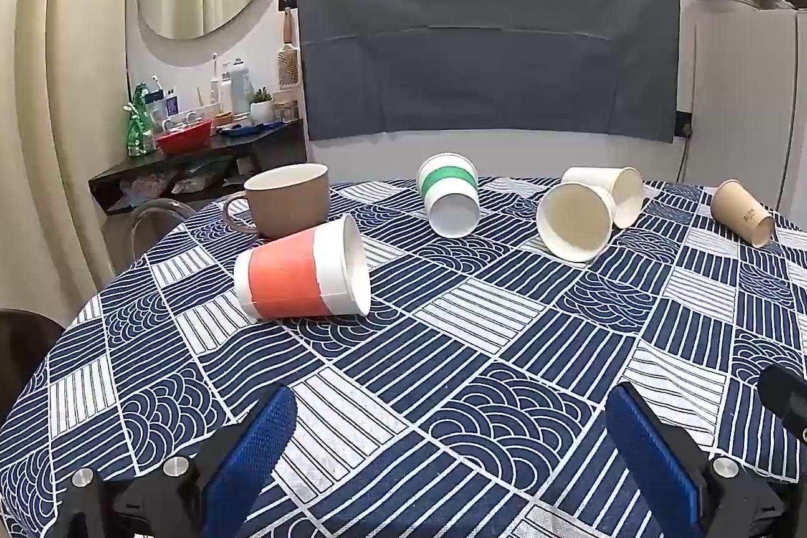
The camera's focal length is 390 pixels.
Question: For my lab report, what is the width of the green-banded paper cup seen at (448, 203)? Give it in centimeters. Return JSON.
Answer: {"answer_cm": 6}

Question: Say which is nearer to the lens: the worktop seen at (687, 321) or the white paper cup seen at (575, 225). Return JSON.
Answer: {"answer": "worktop"}

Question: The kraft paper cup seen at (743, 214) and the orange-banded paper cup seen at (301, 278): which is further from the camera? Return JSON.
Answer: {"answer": "kraft paper cup"}

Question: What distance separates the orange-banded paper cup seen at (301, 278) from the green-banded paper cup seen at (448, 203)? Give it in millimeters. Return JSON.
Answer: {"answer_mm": 185}

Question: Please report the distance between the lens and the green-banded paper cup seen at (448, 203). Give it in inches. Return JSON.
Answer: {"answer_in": 15}

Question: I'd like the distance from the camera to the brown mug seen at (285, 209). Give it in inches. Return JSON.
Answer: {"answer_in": 15}

